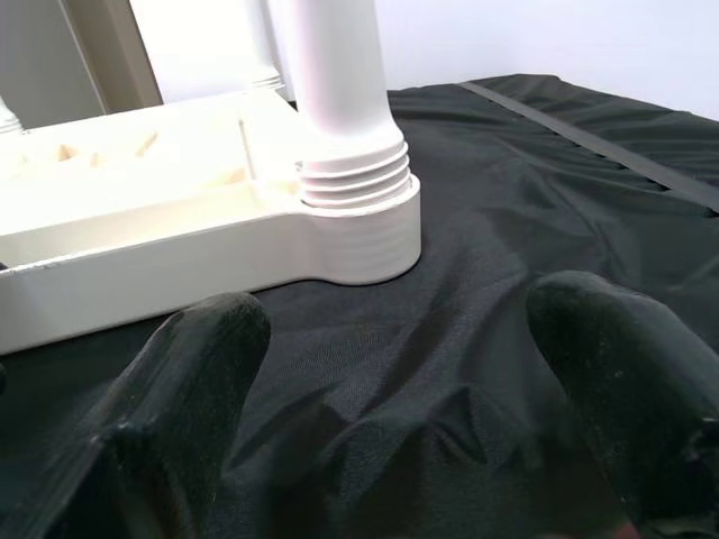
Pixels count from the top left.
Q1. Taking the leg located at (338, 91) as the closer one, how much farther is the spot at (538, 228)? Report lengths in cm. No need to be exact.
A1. 6 centimeters

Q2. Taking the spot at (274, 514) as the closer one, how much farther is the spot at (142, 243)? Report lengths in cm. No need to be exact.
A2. 6 centimeters

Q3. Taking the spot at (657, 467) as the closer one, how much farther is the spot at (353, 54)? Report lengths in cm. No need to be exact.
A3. 9 centimeters

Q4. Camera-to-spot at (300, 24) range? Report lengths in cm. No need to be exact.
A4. 15 centimeters

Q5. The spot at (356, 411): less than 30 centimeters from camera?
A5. yes

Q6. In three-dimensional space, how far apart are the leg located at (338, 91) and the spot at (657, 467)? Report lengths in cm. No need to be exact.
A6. 14 centimeters

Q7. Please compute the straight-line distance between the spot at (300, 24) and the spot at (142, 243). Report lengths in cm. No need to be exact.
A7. 10 centimeters

